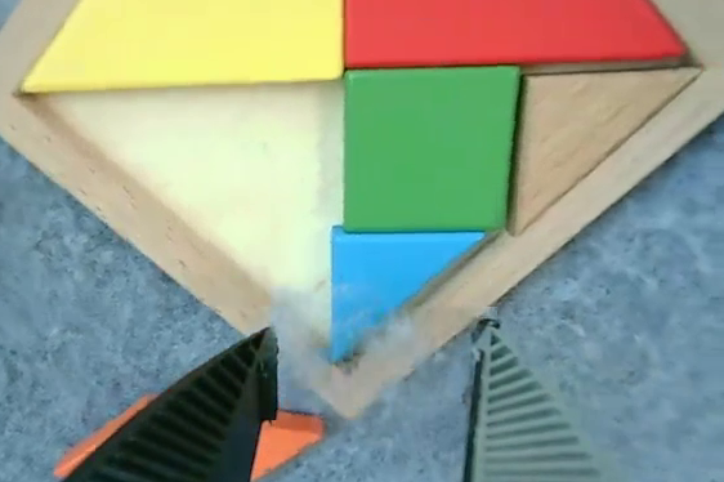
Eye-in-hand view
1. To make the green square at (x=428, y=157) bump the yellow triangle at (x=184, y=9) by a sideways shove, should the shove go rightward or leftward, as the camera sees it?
Leftward
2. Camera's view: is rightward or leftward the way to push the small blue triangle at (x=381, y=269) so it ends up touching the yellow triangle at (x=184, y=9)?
Leftward
